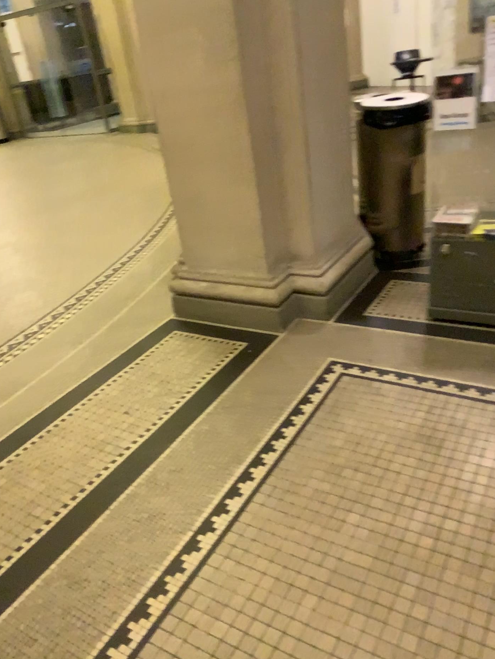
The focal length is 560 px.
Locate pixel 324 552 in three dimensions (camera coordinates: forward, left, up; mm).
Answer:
(1611, -220, -643)

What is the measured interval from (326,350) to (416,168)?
1.24 metres

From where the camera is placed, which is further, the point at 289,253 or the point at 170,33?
the point at 289,253

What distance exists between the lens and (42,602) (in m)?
1.59

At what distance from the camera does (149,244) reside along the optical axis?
4.44 m

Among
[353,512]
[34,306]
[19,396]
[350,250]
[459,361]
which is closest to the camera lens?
[353,512]

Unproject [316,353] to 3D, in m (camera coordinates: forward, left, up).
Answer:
(2.60, -0.32, -0.11)

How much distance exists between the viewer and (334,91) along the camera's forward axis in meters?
2.78

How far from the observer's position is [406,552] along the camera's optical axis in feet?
5.16

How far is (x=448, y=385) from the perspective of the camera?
2244 millimetres

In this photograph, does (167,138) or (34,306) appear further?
(34,306)

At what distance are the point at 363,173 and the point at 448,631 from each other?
8.69 ft

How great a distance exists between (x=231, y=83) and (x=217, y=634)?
212cm

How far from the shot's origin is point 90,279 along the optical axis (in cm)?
395

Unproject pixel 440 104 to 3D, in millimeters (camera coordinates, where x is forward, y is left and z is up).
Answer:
(2264, -788, 917)

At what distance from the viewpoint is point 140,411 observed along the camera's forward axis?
2.37m

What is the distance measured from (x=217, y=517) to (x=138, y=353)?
49.1 inches

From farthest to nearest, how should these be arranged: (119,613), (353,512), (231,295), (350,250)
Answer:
1. (350,250)
2. (231,295)
3. (353,512)
4. (119,613)

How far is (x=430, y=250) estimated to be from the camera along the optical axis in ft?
8.57

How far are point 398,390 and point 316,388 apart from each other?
34 cm

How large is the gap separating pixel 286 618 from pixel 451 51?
2.10 m

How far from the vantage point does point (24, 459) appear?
220cm
